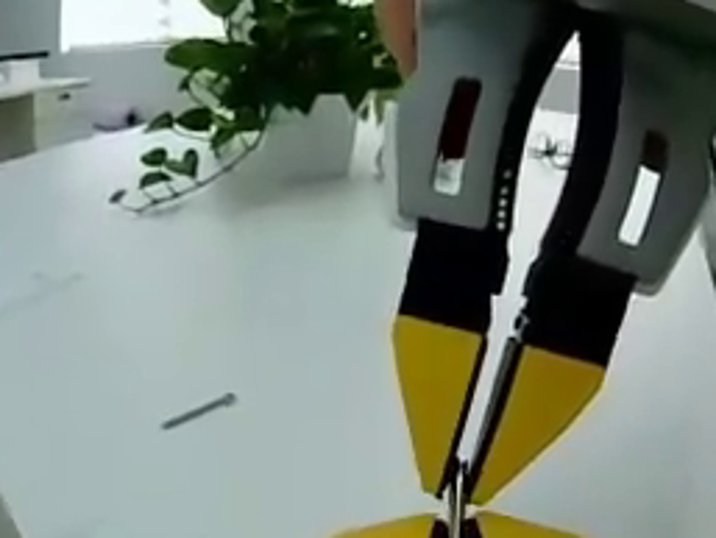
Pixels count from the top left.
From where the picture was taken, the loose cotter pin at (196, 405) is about 349 millimetres away.
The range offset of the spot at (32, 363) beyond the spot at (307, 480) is 88 millimetres.
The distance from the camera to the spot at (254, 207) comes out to 728 millimetres.
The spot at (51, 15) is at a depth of 3538 millimetres.
